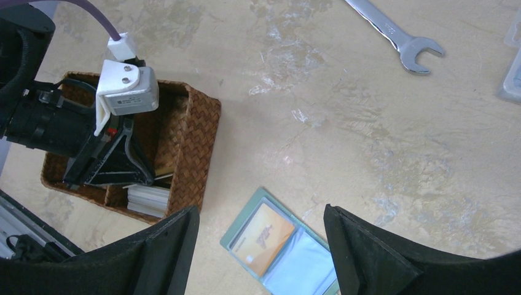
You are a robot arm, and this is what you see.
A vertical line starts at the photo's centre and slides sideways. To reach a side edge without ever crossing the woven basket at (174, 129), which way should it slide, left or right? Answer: right
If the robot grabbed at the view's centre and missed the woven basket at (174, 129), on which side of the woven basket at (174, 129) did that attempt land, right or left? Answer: right
